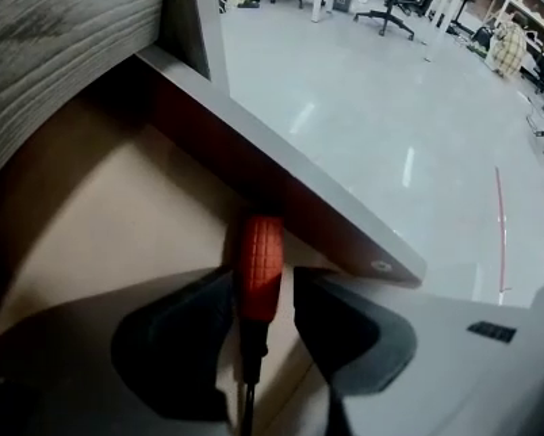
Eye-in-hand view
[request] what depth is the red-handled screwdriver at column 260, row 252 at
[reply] 10.6 cm
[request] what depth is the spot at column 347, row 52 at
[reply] 118.8 cm
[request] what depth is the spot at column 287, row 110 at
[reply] 94.3 cm
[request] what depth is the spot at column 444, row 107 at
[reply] 103.3 cm
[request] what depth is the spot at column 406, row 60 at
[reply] 121.5 cm
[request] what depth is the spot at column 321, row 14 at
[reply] 145.7 cm
